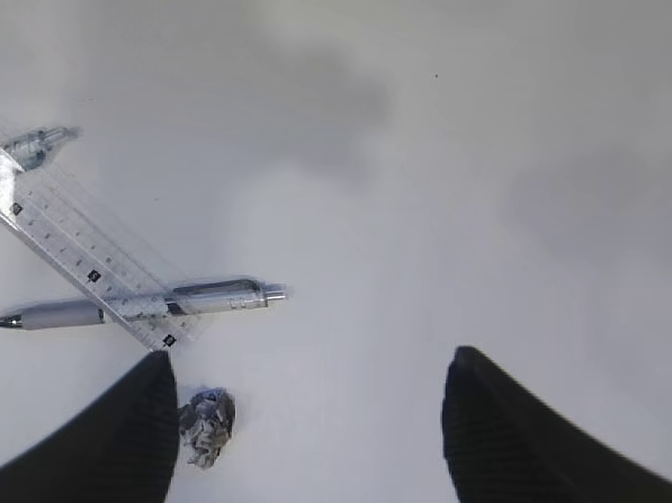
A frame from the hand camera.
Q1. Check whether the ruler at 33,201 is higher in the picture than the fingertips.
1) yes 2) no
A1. 1) yes

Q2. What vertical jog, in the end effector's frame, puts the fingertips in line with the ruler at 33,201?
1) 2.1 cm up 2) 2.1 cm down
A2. 2) 2.1 cm down

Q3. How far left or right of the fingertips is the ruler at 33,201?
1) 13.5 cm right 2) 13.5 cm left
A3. 2) 13.5 cm left

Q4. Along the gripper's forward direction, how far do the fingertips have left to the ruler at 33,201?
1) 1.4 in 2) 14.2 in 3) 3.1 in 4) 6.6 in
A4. 4) 6.6 in

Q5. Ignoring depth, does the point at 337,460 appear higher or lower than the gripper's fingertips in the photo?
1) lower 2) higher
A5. 1) lower

